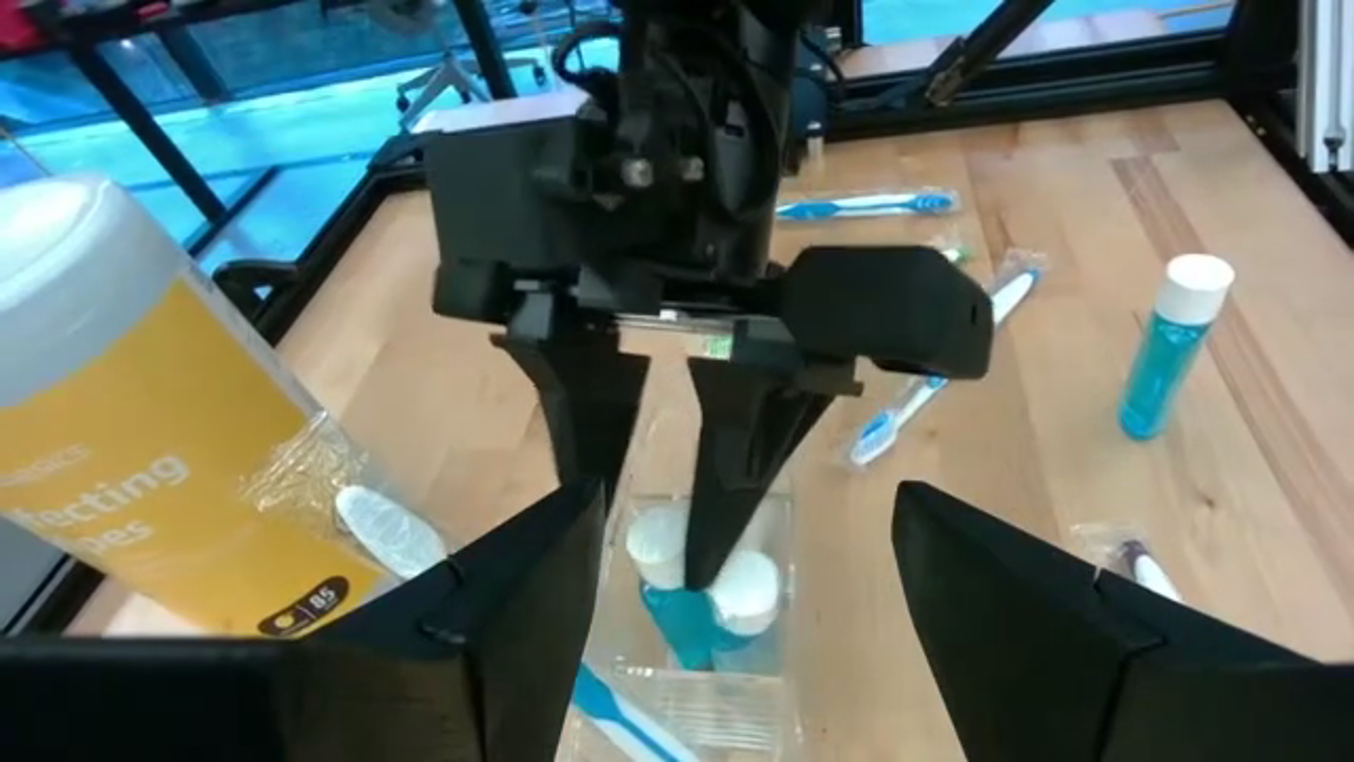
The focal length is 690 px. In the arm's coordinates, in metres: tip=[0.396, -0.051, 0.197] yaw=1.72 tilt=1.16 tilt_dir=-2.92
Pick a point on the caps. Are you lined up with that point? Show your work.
Caps: pixel (747, 593)
Where the gripper would land if lowered vertically: below the picture
Gap right in the picture ≈ -0.008 m
Gap up in the picture ≈ 0.047 m
Picture right, in the arm's axes = (cos(yaw), sin(yaw)) = (cos(1.72), sin(1.72)) = (-0.149, 0.989)
Picture up, in the arm's axes = (-sin(yaw), cos(yaw)) = (-0.989, -0.149)
Move = gap right × picture right + gap up × picture up = -0.008 × (-0.149, 0.989) + 0.047 × (-0.989, -0.149) = (-0.045, -0.015) m
New position = tip + move = (0.396, -0.051) + (-0.045, -0.015) = (0.351, -0.066) m
Length of the move = √((-0.045)² + (-0.015)²) = 0.047 m
Lined up (within 0.02 m)? 0.047 ≥ 0.02, so no
